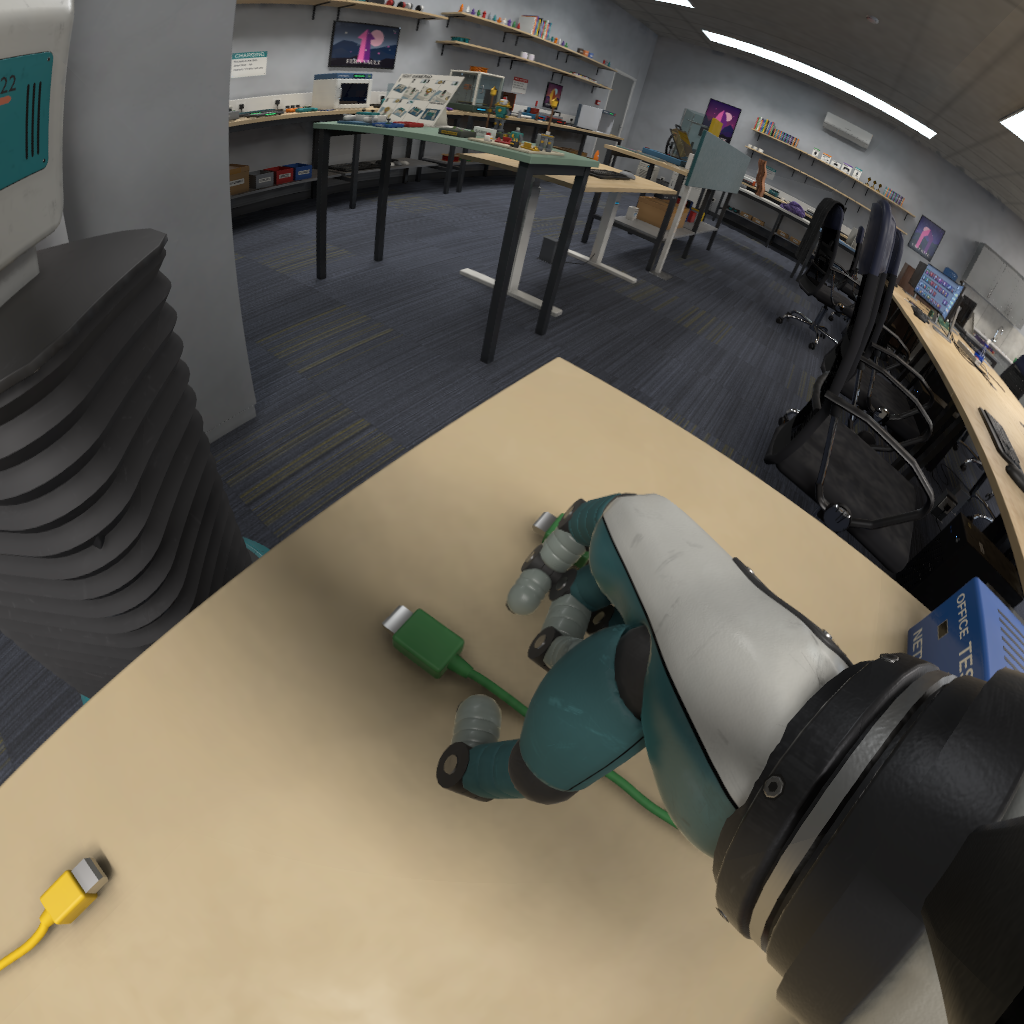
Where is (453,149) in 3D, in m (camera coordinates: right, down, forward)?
(-0.544, -3.370, 3.477)

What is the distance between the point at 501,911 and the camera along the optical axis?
14.4cm

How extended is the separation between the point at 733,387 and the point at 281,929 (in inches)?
101.13

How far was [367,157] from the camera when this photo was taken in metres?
3.464

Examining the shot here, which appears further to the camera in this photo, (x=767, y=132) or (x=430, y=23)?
(x=767, y=132)

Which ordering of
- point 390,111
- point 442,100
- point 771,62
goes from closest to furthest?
point 442,100 → point 390,111 → point 771,62

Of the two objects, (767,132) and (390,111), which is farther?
(767,132)

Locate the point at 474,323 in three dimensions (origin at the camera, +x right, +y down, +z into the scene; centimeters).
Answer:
(-17.5, -87.8, 208.0)

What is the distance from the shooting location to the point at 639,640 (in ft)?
0.310

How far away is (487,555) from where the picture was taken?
258 millimetres

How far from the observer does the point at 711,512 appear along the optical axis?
317 millimetres

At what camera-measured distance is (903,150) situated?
12.978 feet

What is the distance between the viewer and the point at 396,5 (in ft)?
7.636

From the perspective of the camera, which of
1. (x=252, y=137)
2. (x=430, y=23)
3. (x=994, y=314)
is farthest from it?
(x=994, y=314)

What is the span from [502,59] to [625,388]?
16.134ft

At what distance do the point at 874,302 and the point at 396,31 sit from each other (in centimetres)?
447.6

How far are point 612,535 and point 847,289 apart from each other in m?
5.437

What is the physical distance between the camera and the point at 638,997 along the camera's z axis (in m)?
0.120

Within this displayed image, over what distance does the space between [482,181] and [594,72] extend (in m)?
3.088

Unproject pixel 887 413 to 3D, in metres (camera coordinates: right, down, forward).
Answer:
(1.553, -0.407, 1.496)

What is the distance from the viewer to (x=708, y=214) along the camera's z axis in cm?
674.7

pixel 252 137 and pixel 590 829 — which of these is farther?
pixel 252 137

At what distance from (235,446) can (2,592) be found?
1111mm
